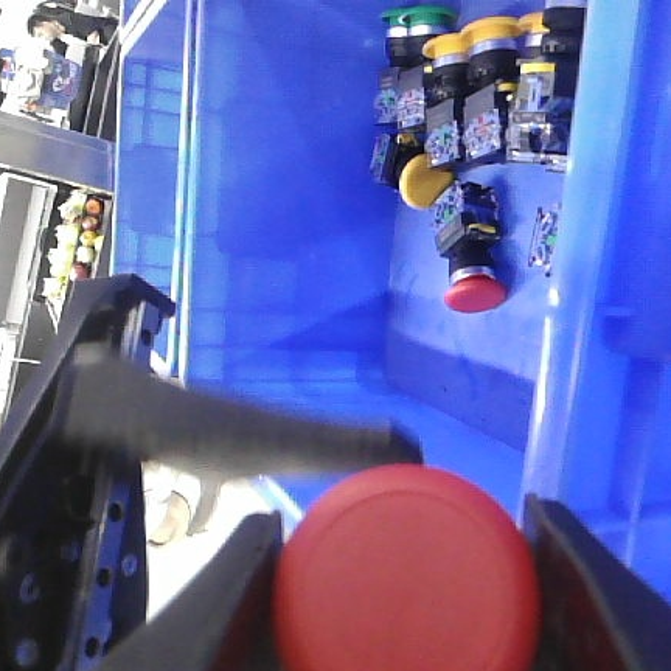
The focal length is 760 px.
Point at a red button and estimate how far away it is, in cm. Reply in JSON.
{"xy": [406, 594], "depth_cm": 9.7}
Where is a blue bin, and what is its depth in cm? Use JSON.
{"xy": [323, 252], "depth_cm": 58.6}
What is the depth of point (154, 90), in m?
0.96
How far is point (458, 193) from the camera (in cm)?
48.1
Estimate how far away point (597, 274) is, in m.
0.17
